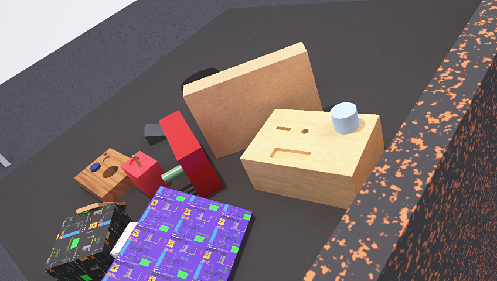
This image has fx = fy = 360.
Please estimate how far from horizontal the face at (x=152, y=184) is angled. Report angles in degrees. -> 90
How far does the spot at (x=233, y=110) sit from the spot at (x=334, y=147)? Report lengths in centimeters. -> 20.2
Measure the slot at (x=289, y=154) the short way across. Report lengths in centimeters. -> 2.1
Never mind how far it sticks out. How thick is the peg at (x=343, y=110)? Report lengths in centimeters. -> 3.6
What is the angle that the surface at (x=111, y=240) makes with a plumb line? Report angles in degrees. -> 0
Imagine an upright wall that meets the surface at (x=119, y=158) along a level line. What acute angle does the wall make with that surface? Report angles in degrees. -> 90
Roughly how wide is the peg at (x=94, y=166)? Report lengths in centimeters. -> 2.2
